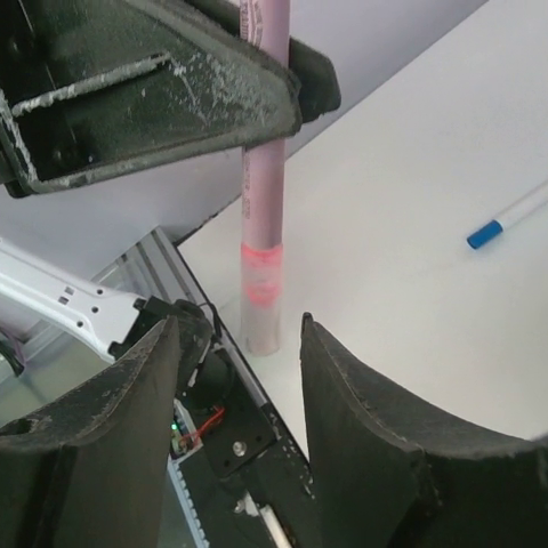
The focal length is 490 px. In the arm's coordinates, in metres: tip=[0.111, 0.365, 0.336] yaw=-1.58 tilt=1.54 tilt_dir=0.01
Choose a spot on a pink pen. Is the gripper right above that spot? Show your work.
Pink pen: at (259, 233)
Where the gripper would land: (439, 519)
Gap right in the picture ~ 0.018 m (measured in the arm's xy plane; from this camera angle, the point appears left of the landing spot)
Gap up in the picture ~ 0.015 m
Picture right, in the arm's axes = (cos(yaw), sin(yaw)) = (cos(-1.58), sin(-1.58)) = (-0.009, -1.000)
Picture up, in the arm's axes = (-sin(yaw), cos(yaw)) = (1.000, -0.009)
Move = gap right * picture right + gap up * picture up = 0.018 * (-0.009, -1.000) + 0.015 * (1.000, -0.009) = (0.015, -0.018) m
New position = tip + move = (0.111, 0.365) + (0.015, -0.018) = (0.126, 0.347) m
Distance to move = sqrt(0.015**2 + (-0.018)**2) = 0.023 m
Lined up (within 0.02 m)? 0.023 >= 0.02, so no
